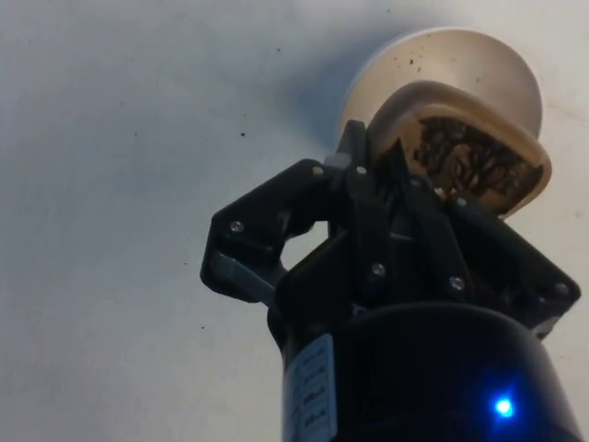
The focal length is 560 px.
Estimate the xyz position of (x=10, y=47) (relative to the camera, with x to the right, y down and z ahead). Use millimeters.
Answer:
(-179, -115, 353)

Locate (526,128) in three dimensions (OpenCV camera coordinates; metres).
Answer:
(0.134, -0.059, 0.328)

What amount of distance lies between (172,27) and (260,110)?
7.5 centimetres

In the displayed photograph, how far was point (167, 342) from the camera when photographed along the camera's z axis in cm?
49.4

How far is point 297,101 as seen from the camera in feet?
1.218

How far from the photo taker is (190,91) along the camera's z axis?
368 mm

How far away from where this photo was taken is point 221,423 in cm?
55.5

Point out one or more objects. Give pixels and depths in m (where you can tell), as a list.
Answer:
- bowl (442, 69): 0.358 m
- coffee beans (468, 163)
- cup (460, 142)

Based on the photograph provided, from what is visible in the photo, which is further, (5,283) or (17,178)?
(5,283)

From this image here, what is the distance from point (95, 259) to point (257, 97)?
189mm

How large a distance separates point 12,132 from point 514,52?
32.2cm

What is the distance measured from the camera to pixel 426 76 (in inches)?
14.22

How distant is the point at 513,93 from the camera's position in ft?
1.085

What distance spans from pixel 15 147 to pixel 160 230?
11.4cm

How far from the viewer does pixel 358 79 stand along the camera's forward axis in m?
0.307

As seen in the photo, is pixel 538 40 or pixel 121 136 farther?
pixel 121 136

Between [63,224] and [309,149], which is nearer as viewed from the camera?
[309,149]

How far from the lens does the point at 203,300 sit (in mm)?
468
